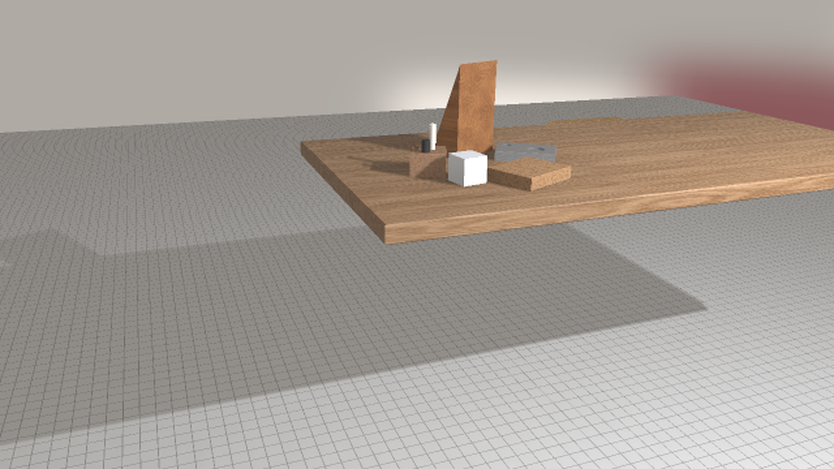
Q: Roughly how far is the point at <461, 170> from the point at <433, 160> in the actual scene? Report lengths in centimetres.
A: 6.5
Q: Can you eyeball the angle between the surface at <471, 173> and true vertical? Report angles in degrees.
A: 0
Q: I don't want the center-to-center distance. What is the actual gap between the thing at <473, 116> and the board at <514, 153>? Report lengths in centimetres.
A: 1.0
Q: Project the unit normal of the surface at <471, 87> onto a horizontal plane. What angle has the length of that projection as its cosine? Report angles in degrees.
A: 0
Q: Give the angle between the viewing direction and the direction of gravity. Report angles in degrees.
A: 70
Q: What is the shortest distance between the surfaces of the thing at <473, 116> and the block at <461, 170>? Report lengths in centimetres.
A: 11.0
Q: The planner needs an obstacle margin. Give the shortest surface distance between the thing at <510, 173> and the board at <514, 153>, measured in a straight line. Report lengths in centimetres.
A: 4.2
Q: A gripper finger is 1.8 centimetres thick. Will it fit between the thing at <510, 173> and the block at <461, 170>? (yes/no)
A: No.
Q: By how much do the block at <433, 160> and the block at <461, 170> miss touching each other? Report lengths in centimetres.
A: 1.3
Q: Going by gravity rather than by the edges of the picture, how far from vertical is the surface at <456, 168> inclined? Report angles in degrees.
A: 0
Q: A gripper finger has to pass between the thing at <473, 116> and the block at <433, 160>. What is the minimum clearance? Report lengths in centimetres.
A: 6.4
